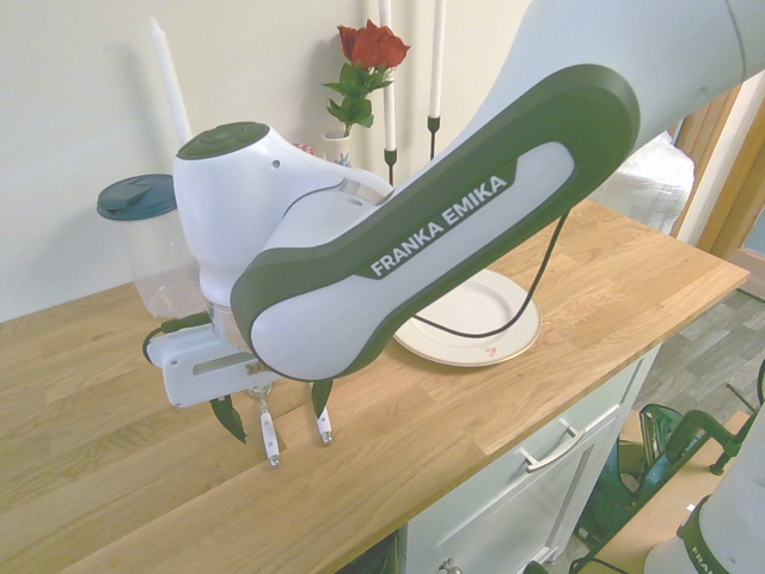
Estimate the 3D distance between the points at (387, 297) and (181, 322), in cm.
24.1
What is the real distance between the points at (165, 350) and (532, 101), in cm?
35.9
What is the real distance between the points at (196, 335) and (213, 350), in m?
0.02
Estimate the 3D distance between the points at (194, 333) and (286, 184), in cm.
17.8
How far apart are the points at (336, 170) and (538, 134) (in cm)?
17.5
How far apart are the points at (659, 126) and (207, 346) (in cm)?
37.7
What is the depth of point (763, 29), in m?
0.21
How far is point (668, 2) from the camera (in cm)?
20.9
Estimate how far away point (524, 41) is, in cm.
23.9
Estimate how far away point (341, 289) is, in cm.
26.1
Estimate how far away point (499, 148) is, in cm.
22.0
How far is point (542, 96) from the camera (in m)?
0.21
